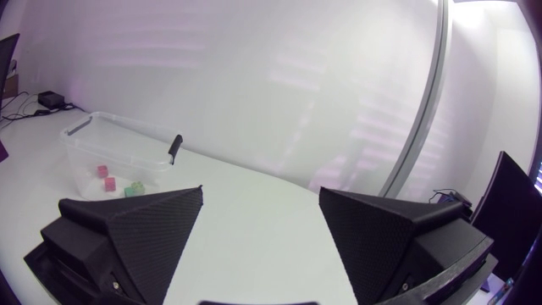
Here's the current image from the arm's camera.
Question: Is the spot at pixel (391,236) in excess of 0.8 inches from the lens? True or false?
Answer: True

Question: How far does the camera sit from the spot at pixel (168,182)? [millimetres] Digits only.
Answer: 530

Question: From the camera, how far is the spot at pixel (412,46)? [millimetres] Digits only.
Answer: 620

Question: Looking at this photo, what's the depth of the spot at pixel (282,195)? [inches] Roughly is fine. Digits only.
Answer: 27

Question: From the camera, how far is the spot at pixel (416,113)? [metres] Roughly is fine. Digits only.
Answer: 0.73

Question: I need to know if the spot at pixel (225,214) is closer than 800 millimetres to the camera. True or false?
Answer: True

